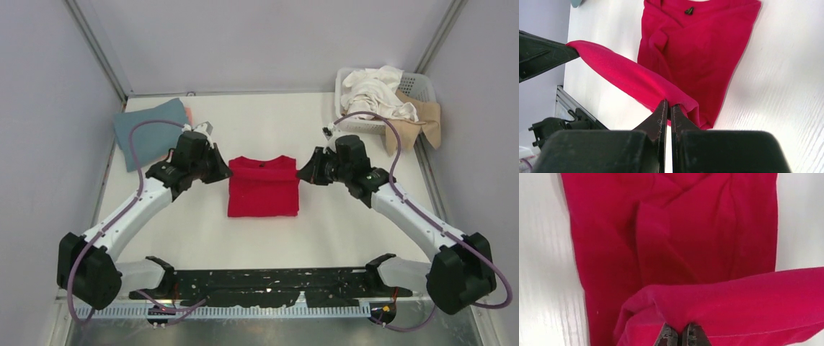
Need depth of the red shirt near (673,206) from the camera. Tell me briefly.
Close to 11.9 inches.
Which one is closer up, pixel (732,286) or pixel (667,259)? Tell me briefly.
Should be pixel (732,286).
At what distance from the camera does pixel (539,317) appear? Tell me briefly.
Depth: 10.2 inches.
